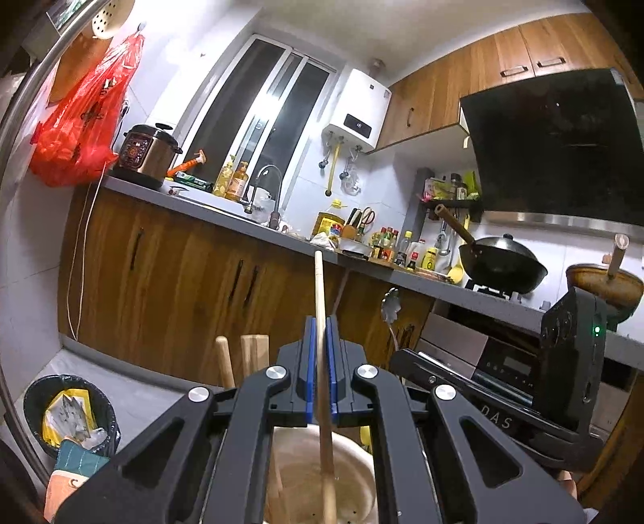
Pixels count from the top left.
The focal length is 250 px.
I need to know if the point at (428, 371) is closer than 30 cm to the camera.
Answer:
Yes
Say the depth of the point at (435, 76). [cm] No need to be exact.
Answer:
Approximately 107 cm
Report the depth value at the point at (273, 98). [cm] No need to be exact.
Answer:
Approximately 148 cm
